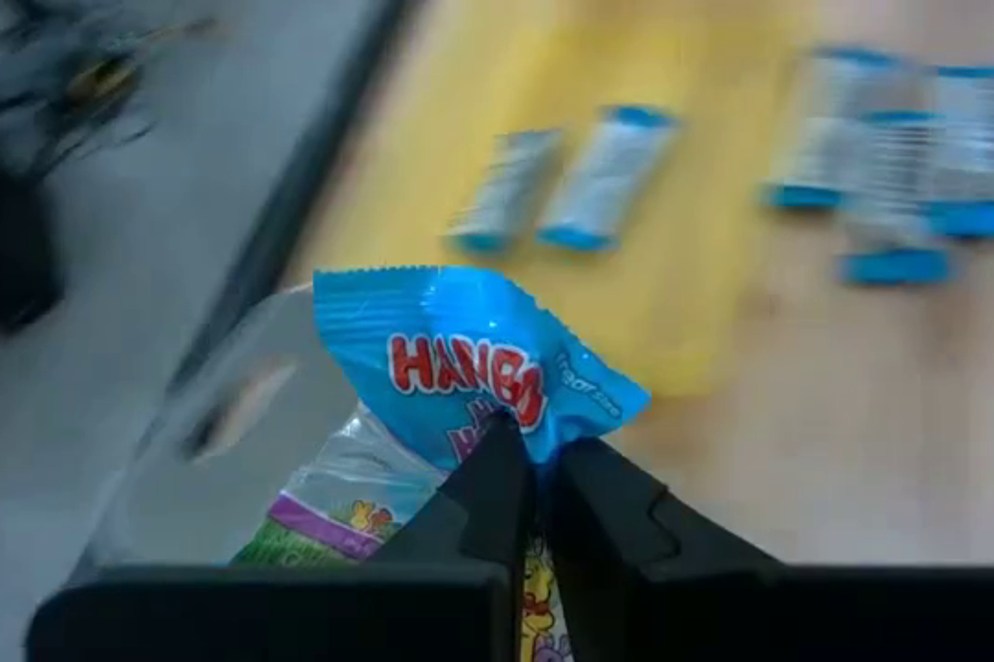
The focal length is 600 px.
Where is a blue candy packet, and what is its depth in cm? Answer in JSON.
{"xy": [448, 348], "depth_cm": 10.8}
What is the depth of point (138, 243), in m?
2.008
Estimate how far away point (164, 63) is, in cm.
250.5
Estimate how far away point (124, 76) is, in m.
2.570
